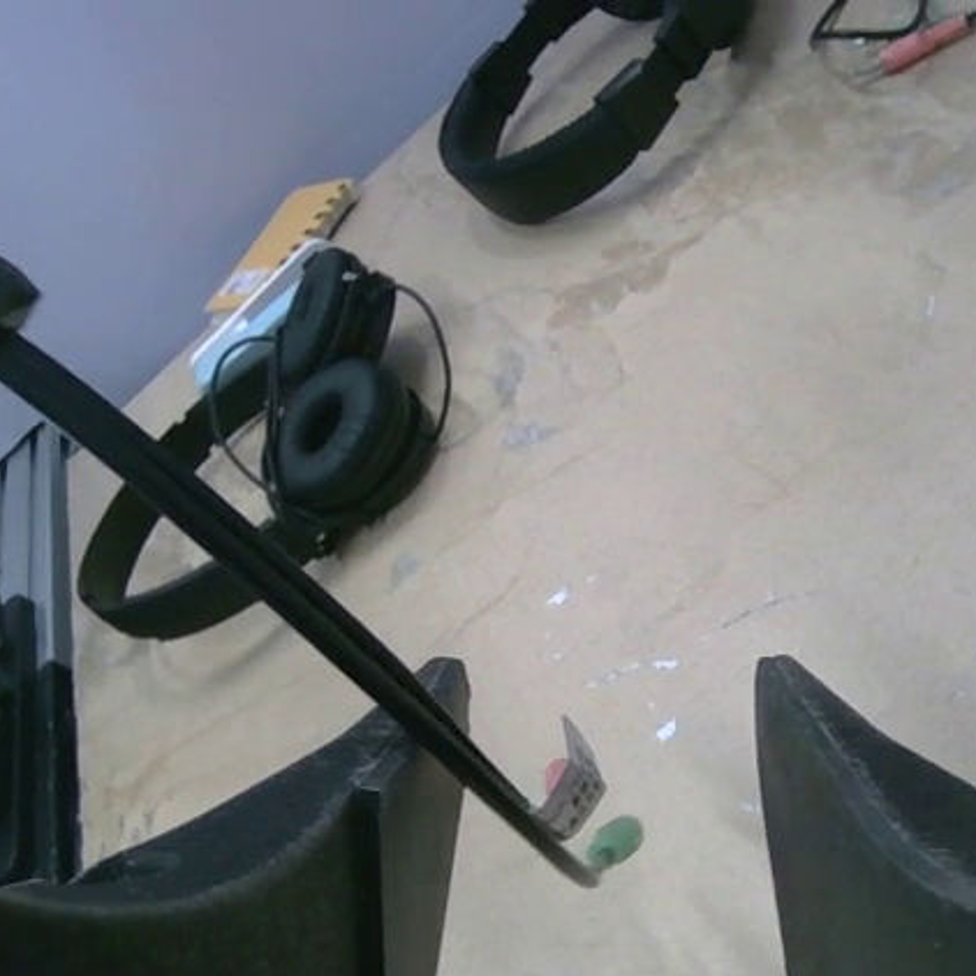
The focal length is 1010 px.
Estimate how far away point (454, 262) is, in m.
0.502
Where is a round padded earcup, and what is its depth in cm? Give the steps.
Location: (345, 417)
Endpoints: (302, 507), (373, 365)
Apparent size = sqrt((373 - 302)**2 + (507 - 365)**2) = 159 px
Actual size ~ 6.4 cm
Distance from the camera = focal length * actual size / apparent size = 1010 * 6.4 / 159 = 40.7 cm
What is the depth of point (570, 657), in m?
0.320
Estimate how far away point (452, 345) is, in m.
0.462
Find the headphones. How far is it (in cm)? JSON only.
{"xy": [530, 183], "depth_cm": 44.5}
